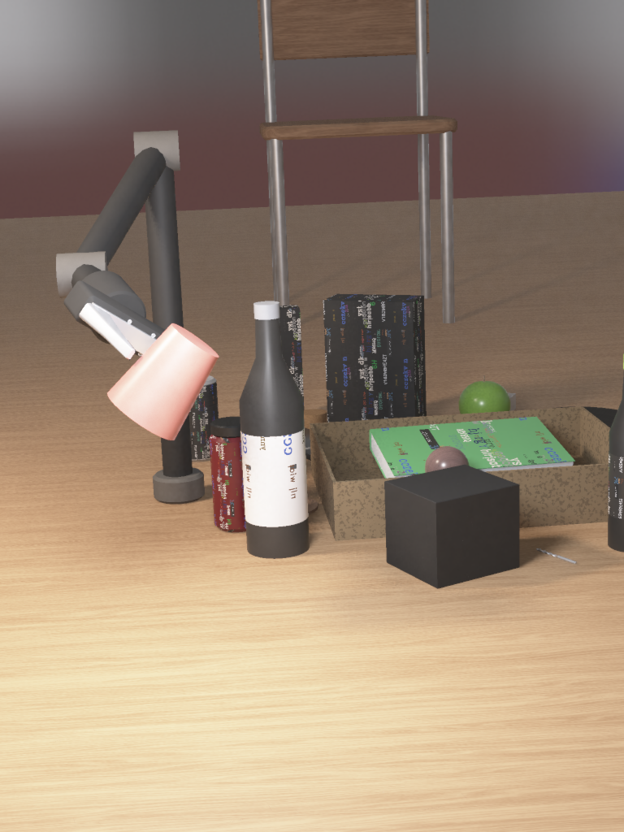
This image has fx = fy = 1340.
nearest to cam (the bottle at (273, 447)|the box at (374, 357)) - The bottle
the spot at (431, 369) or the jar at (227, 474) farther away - The spot at (431, 369)
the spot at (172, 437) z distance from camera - 5 ft
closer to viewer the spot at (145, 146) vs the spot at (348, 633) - The spot at (348, 633)
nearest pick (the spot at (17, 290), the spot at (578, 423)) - The spot at (578, 423)
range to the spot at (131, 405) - 4 ft
